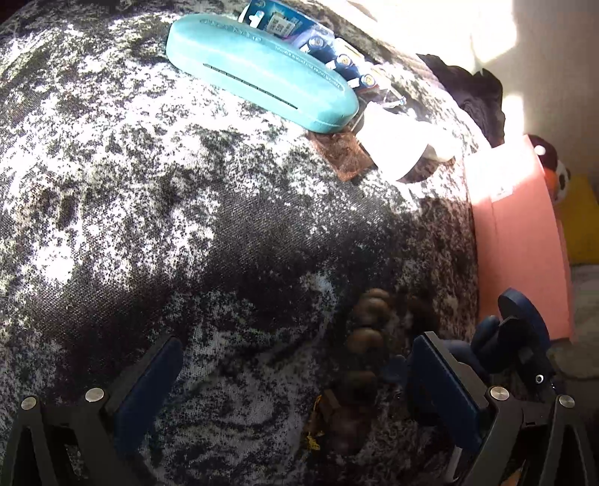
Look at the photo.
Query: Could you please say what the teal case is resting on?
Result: The teal case is resting on the mottled black and white fabric.
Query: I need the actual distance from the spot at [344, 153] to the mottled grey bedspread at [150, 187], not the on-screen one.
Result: 0.143 m
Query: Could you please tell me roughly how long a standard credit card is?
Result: A standard credit card is about 8.6 centimetres long.
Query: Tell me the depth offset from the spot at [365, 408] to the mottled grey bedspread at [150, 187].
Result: -0.043 m
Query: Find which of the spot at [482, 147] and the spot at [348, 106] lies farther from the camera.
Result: The spot at [482, 147]
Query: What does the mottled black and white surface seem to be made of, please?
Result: It seems to be made of woven fabric.
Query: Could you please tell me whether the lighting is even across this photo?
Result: No, bright light washes out the top right, while other areas are in shadow.
